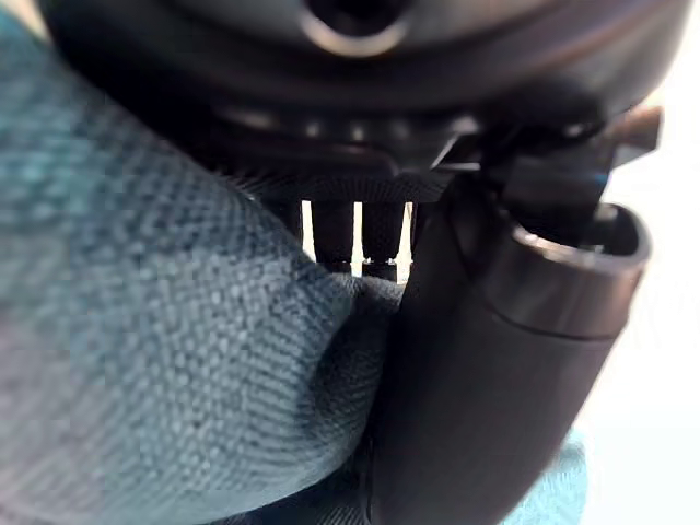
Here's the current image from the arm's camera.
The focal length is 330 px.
What distance is the teal cloth at (164, 362) from the camera at?
Close to 4.2 cm.
does the point at (15, 410) exceed 7 cm in distance from the camera
(Y/N)
N.
I'm wondering how far the point at (559, 142) is from the teal cloth at (164, 362).
I'd say 6.5 cm.
